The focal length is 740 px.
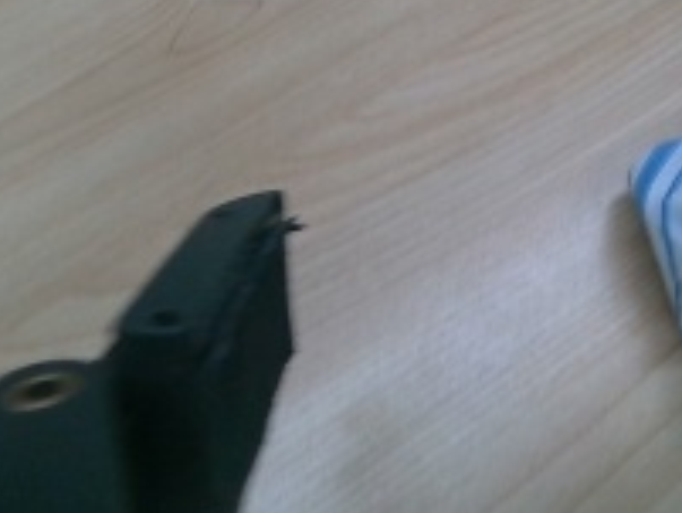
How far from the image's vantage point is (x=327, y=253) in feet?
0.63

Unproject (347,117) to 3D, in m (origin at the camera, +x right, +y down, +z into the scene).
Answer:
(0.002, -0.039, 0.204)

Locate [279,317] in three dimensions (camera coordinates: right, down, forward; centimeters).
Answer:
(-0.8, 0.8, 9.8)

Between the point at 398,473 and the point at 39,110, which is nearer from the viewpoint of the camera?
the point at 398,473

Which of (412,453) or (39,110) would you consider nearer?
(412,453)

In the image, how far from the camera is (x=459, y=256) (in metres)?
0.19

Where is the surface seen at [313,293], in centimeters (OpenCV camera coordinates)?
(-0.6, 0.9, 18.8)

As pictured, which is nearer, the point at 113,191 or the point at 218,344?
the point at 218,344

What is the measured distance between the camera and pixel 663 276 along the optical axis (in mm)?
180

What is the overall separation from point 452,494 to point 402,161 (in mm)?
85

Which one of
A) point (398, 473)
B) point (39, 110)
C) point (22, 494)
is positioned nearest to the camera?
point (22, 494)

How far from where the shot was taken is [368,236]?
0.629 ft

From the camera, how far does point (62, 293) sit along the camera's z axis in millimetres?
195

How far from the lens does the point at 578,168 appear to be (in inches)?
7.57

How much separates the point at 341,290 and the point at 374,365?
0.02 m

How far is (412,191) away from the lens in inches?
7.66

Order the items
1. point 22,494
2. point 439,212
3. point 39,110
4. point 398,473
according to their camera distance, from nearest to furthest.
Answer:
point 22,494, point 398,473, point 439,212, point 39,110

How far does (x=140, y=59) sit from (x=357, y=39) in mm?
63

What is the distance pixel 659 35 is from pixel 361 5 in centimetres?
8.9

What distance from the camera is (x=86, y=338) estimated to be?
190 millimetres

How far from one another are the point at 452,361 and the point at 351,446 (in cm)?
3.1

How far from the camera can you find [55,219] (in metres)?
0.20
